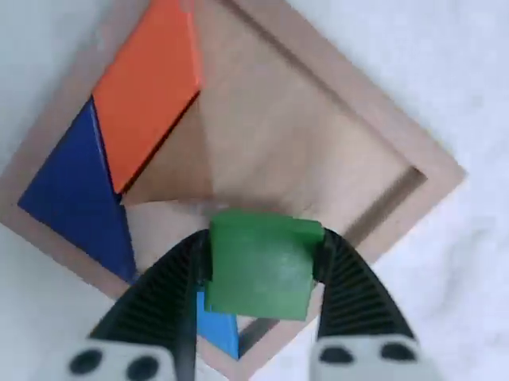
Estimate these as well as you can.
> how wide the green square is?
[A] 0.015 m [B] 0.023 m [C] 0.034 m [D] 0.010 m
C
